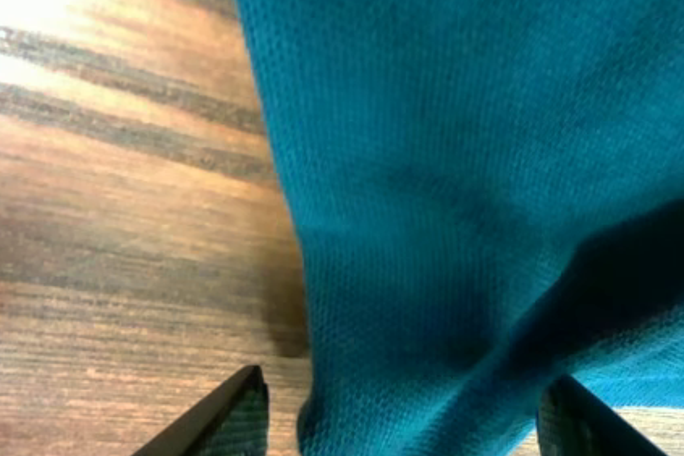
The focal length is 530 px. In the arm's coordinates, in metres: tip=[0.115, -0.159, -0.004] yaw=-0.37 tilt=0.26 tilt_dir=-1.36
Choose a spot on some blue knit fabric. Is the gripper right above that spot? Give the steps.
Blue knit fabric: at (594, 101)
Spot straight below the gripper: (401, 392)
Gap right in the picture ~ 0.027 m
Gap up in the picture ~ 0.054 m
Picture right, in the arm's axes = (cos(yaw), sin(yaw)) = (cos(-0.37), sin(-0.37)) = (0.932, -0.362)
Picture up, in the arm's axes = (-sin(yaw), cos(yaw)) = (0.362, 0.932)
Move = gap right * picture right + gap up * picture up = 0.027 * (0.932, -0.362) + 0.054 * (0.362, 0.932) = (0.045, 0.041) m
Target = tip + move = (0.115, -0.159) + (0.045, 0.041) = (0.160, -0.118) m
Length of the move = sqrt(0.045**2 + 0.041**2) = 0.061 m
Lined up (within 0.02 m)? 0.061 >= 0.02, so no
